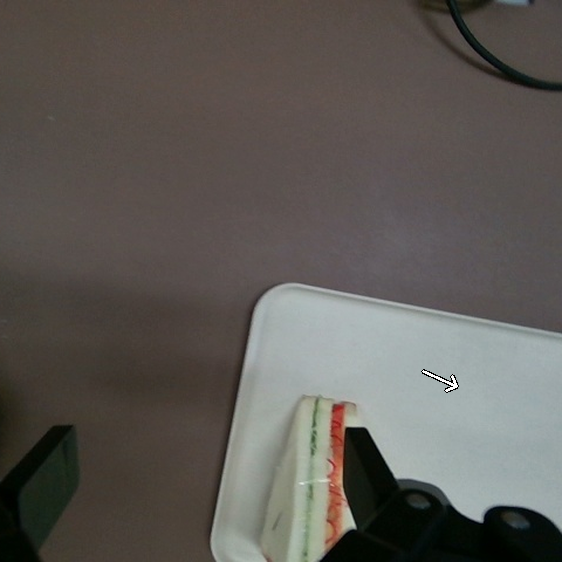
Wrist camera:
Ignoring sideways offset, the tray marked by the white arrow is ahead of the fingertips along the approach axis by 9 inches.
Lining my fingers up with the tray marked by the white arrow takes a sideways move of 8 inches to the right.
